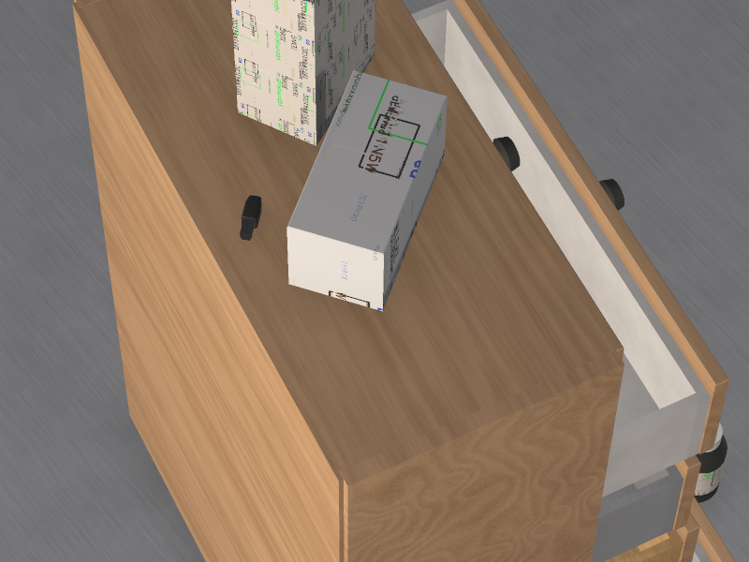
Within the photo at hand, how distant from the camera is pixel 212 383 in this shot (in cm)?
206.6

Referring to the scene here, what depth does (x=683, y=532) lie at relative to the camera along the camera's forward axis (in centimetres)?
219.5

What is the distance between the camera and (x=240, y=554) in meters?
2.254

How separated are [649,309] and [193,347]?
34.7cm

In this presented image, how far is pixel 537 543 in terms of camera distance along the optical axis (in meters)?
2.012

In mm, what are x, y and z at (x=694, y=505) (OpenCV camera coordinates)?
(273, 192, 2336)

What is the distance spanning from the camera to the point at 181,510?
245.3 cm

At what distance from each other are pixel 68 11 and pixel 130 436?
1.624ft

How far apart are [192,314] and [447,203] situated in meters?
0.240

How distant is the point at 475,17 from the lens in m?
2.159

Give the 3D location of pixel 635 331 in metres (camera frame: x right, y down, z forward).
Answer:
(0.198, 0.038, 2.072)

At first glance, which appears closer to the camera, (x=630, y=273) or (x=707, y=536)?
(x=630, y=273)

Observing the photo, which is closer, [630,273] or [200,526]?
[630,273]

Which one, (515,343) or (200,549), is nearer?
(515,343)

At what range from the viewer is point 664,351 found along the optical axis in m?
2.030

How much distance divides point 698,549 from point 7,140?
810 mm

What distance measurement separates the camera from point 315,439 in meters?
1.805
